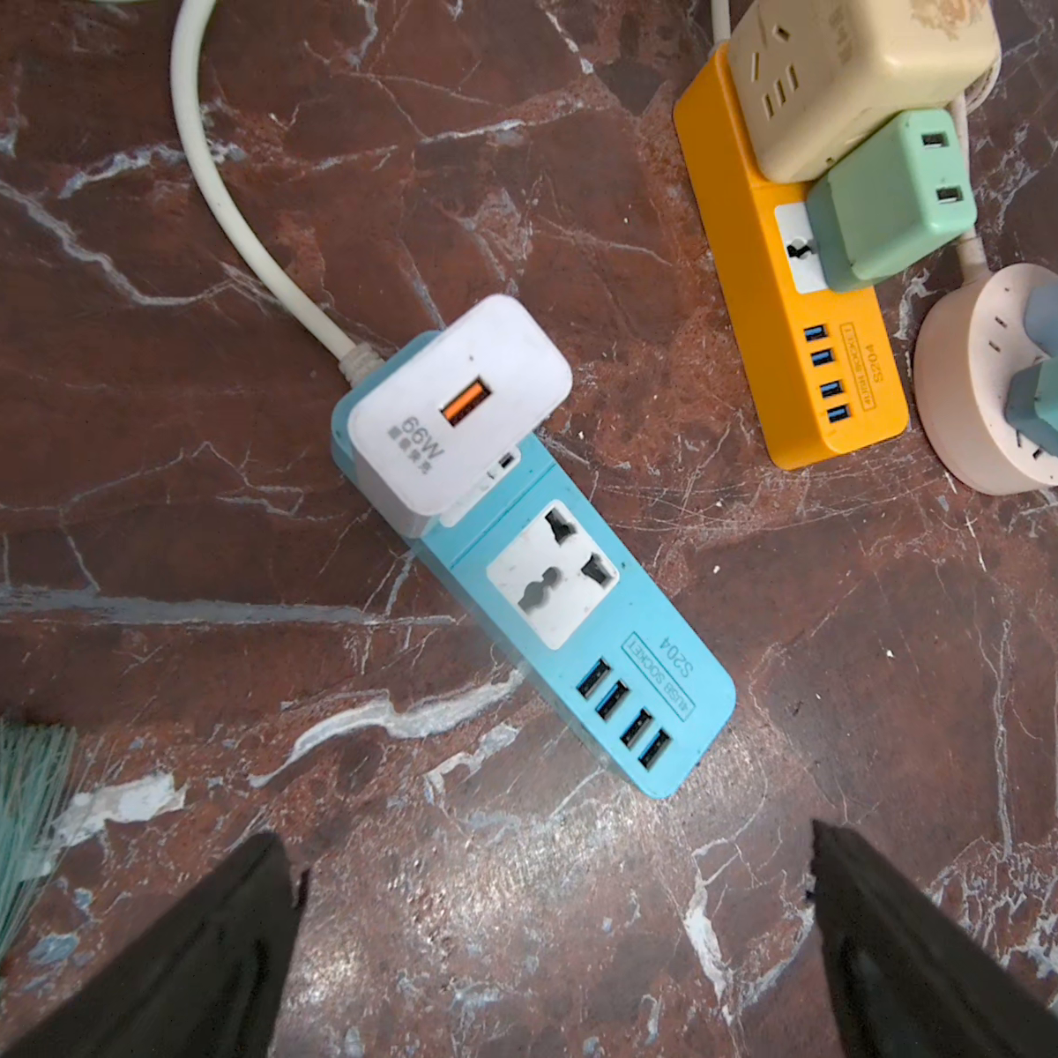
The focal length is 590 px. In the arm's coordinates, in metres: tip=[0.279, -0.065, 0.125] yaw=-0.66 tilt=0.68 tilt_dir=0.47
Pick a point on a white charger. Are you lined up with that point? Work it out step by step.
White charger: at (458, 402)
Where the gripper would land, going straight down: (442, 731)
Error right in the image ≈ -0.011 m, after correcting for the viewing angle (in raw pixels, the point is right of the landing spot)
Error up in the image ≈ 0.081 m
Image right, in the arm's axes = (cos(yaw), sin(yaw)) = (cos(-0.66), sin(-0.66)) = (0.790, -0.613)
Image up, in the arm's axes = (-sin(yaw), cos(yaw)) = (0.613, 0.790)
Move = error right × image right + error up × image up = -0.011 × (0.790, -0.613) + 0.081 × (0.613, 0.790) = (0.041, 0.071) m
Goal = tip + move = (0.279, -0.065) + (0.041, 0.071) = (0.320, 0.006) m
Distance to move = √(0.041² + 0.071²) = 0.082 m
Lined up (within 0.02 m)? 0.082 ≥ 0.02, so no
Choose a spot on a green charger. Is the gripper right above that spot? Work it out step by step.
Green charger: at (889, 196)
Where the gripper would land, going straight down: (442, 731)
Error right in the image ≈ 0.140 m
Error up in the image ≈ 0.171 m
Image right, in the arm's axes = (cos(yaw), sin(yaw)) = (cos(-0.66), sin(-0.66)) = (0.790, -0.613)
Image up, in the arm's axes = (-sin(yaw), cos(yaw)) = (0.613, 0.790)
Move = error right × image right + error up × image up = 0.140 × (0.790, -0.613) + 0.171 × (0.613, 0.790) = (0.215, 0.049) m
Goal = tip + move = (0.279, -0.065) + (0.215, 0.049) = (0.494, -0.016) m
Distance to move = √(0.215² + 0.049²) = 0.221 m
Lined up (within 0.02 m)? 0.221 ≥ 0.02, so no
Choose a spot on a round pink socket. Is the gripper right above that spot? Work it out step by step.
Round pink socket: at (962, 402)
Where the gripper would land, going straight down: (442, 731)
Error right in the image ≈ 0.228 m
Error up in the image ≈ 0.125 m
Image right, in the arm's axes = (cos(yaw), sin(yaw)) = (cos(-0.66), sin(-0.66)) = (0.790, -0.613)
Image up, in the arm's axes = (-sin(yaw), cos(yaw)) = (0.613, 0.790)
Move = error right × image right + error up × image up = 0.228 × (0.790, -0.613) + 0.125 × (0.613, 0.790) = (0.257, -0.041) m
Goal = tip + move = (0.279, -0.065) + (0.257, -0.041) = (0.536, -0.106) m
Distance to move = √(0.257² + (-0.041)²) = 0.260 m
Lined up (within 0.02 m)? 0.260 ≥ 0.02, so no
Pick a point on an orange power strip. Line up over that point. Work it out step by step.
Orange power strip: at (797, 321)
Where the gripper would land, going straight down: (442, 731)
Error right in the image ≈ 0.130 m
Error up in the image ≈ 0.143 m
Image right, in the arm's axes = (cos(yaw), sin(yaw)) = (cos(-0.66), sin(-0.66)) = (0.790, -0.613)
Image up, in the arm's axes = (-sin(yaw), cos(yaw)) = (0.613, 0.790)
Move = error right × image right + error up × image up = 0.130 × (0.790, -0.613) + 0.143 × (0.613, 0.790) = (0.190, 0.033) m
Goal = tip + move = (0.279, -0.065) + (0.190, 0.033) = (0.469, -0.032) m
Distance to move = √(0.190² + 0.033²) = 0.193 m
Already lined up (within 0.02 m)? 0.193 ≥ 0.02, so no
